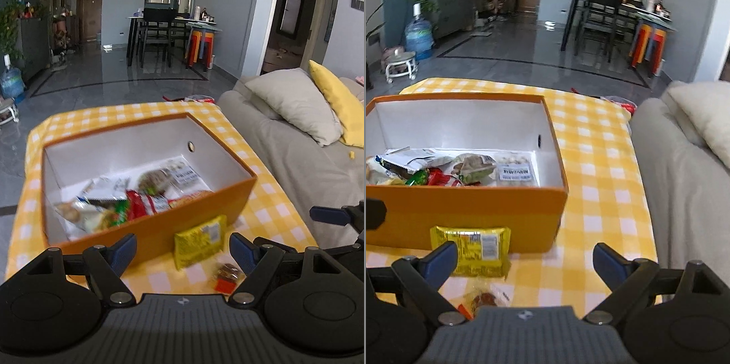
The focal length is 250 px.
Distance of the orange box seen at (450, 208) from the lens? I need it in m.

0.236 metres

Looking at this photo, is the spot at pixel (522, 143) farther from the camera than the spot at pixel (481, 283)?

yep

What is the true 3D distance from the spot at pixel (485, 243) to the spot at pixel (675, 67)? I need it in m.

2.756 metres

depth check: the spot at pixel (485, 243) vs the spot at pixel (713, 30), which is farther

the spot at pixel (713, 30)

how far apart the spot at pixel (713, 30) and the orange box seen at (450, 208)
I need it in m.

2.408 metres

